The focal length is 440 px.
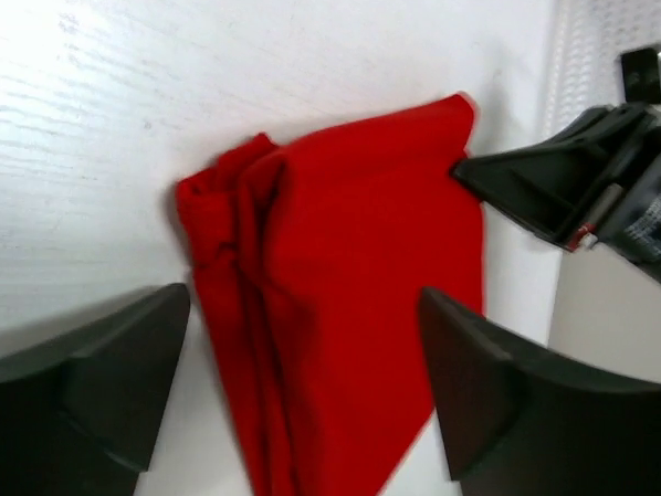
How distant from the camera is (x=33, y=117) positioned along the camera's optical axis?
0.371 feet

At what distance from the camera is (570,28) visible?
0.495m

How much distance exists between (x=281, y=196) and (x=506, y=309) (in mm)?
411

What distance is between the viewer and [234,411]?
180 millimetres

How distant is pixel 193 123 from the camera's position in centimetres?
15.1

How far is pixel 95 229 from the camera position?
0.427 ft

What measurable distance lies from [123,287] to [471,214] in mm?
255

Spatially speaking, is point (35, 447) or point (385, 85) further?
point (385, 85)

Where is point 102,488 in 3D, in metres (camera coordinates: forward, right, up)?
(0.090, -0.049, -0.051)

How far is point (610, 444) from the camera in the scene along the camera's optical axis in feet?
0.185

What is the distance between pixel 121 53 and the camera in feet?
0.421

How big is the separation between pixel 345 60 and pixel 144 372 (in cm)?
16.9

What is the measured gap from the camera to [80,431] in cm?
8.1

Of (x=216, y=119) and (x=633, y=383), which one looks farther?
(x=216, y=119)

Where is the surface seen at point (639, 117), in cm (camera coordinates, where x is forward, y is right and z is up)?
(29.2, 20.5, 8.7)

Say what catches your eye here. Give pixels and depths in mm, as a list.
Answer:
- red cloth (347, 286): 214 mm

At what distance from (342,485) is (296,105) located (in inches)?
7.40

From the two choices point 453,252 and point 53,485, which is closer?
point 53,485
